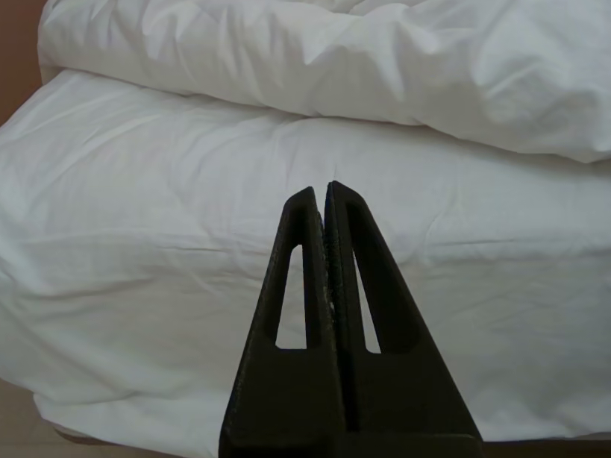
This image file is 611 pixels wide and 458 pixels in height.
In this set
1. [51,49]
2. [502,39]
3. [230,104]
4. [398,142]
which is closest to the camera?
[502,39]

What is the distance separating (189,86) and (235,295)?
0.774 ft

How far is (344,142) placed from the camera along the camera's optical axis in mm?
438

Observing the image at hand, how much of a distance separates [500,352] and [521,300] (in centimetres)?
6.1

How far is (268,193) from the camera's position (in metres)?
0.41

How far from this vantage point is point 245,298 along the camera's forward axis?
0.42 meters

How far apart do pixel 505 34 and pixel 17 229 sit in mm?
438

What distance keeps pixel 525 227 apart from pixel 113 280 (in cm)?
34.6

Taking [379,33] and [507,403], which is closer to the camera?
[379,33]

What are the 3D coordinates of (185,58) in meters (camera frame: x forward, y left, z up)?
(0.491, 0.124, 0.176)

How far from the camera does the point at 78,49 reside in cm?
63.1

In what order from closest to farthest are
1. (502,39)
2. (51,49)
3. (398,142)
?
(502,39) → (398,142) → (51,49)

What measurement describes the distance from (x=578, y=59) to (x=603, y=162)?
8.9 centimetres

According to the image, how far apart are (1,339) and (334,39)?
0.45 m

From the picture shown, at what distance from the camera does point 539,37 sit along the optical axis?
343mm

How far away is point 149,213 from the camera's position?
0.41 meters

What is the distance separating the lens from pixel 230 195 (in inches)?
16.31

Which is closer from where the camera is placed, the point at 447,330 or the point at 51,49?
the point at 447,330

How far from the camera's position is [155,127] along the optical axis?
0.49m

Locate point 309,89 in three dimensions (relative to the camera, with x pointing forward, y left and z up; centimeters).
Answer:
(43.2, -0.3, 12.5)

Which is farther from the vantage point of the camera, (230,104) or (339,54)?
(230,104)

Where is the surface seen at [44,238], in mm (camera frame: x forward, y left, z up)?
(429, 238, -8)

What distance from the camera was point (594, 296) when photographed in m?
0.40
